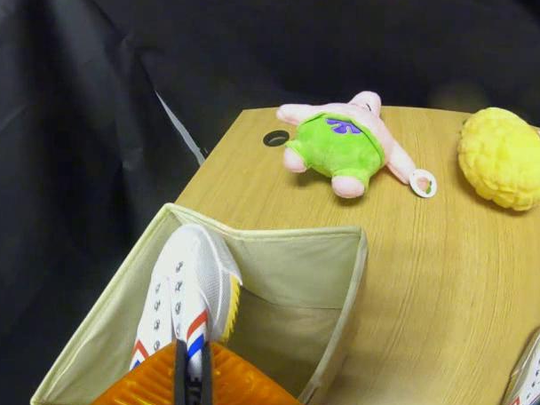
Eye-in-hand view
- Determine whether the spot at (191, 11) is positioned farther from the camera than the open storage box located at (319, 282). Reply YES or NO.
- YES
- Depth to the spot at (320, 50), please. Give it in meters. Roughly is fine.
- 0.69 m
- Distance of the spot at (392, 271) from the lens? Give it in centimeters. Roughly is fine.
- 35 cm
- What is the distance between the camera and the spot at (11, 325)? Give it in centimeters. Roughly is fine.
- 51 cm
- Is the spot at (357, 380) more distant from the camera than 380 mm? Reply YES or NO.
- NO
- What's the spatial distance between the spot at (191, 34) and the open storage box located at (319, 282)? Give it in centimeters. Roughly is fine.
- 91 cm
